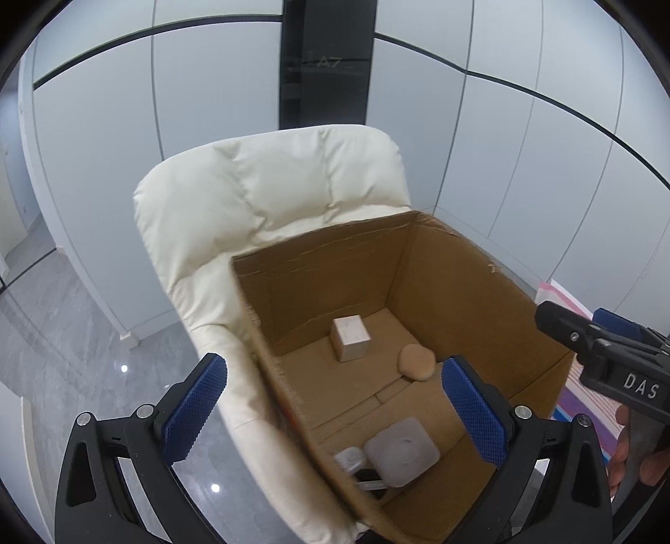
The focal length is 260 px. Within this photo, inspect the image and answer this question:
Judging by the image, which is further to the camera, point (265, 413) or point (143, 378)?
point (143, 378)

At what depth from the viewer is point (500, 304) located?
28.1 centimetres

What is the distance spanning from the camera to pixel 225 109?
568 millimetres

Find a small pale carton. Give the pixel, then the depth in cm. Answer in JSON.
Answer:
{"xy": [351, 338], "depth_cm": 37.8}

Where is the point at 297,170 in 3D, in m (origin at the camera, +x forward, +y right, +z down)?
(0.409, -0.062, -0.192)

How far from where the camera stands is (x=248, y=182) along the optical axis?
0.372m

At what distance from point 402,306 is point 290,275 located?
0.238 m

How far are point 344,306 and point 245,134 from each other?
0.616 metres

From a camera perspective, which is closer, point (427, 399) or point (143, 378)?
point (427, 399)

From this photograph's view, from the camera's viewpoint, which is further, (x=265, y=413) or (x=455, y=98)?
(x=455, y=98)

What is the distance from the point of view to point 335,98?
742 millimetres

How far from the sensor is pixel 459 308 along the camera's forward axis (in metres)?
0.343

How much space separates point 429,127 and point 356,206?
1.006m

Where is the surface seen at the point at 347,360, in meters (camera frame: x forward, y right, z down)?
(0.407, 0.023, 0.127)

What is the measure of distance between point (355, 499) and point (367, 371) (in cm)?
28.9

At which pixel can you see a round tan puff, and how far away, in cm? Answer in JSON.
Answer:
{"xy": [416, 362], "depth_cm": 38.9}

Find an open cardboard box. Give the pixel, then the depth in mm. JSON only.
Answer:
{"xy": [452, 276], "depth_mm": 339}

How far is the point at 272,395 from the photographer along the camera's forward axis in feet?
1.021

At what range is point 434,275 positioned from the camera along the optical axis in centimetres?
36.9

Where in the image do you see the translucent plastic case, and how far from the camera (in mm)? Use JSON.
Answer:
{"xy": [402, 451], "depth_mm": 288}

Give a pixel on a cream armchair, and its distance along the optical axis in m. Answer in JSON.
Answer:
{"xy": [268, 197], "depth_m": 0.397}

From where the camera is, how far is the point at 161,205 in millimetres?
277
